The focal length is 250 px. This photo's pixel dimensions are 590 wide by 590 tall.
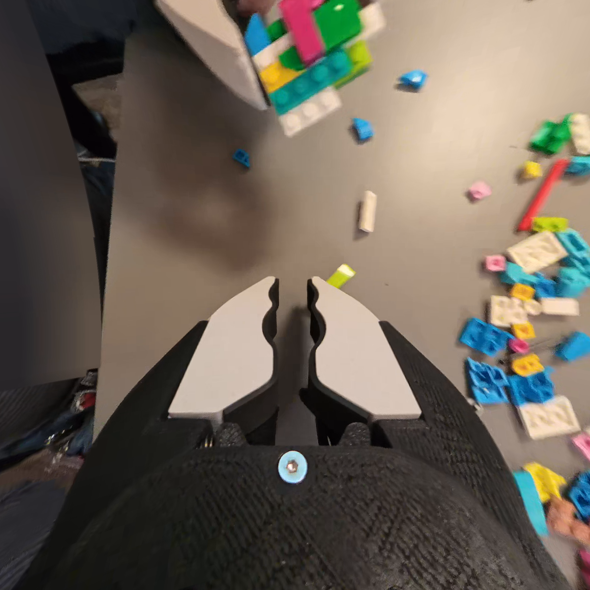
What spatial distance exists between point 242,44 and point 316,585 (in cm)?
15.6

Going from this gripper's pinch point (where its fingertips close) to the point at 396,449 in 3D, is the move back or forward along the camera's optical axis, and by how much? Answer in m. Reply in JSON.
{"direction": "back", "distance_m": 0.088}

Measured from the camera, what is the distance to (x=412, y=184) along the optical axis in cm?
15.8

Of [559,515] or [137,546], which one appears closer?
[137,546]

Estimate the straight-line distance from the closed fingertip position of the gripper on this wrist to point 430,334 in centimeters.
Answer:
8.8

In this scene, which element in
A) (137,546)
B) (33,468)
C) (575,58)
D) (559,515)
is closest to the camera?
(137,546)

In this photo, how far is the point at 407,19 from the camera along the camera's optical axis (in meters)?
0.167

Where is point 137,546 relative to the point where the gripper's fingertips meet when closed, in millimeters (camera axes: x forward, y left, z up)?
(-104, 25, -50)

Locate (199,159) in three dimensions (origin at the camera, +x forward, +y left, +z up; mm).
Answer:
(179, 69, 98)

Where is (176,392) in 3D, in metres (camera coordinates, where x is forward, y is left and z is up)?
(0.067, 0.032, -0.026)

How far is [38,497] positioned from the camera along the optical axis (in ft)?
0.603

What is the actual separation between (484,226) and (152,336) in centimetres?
22.6

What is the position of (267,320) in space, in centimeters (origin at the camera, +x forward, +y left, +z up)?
(9.6, 1.1, -1.0)

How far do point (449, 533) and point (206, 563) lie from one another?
0.130 feet

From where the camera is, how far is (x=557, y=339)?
139 mm

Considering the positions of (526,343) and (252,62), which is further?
(526,343)

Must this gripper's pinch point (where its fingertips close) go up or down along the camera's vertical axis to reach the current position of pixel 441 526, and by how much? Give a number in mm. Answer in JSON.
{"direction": "down", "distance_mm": 49}

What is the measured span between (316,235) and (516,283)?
0.117 meters

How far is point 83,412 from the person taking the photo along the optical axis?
0.272 metres

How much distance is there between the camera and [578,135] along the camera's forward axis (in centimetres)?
14.4

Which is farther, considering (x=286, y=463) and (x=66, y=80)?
(x=66, y=80)

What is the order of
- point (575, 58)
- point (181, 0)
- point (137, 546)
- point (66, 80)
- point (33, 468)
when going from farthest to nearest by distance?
point (33, 468)
point (66, 80)
point (575, 58)
point (181, 0)
point (137, 546)

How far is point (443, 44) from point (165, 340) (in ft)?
0.889

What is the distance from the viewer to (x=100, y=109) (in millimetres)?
916

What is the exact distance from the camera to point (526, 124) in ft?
0.498

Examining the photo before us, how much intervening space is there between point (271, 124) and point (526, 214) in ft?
0.561

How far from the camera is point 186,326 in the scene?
0.169 metres
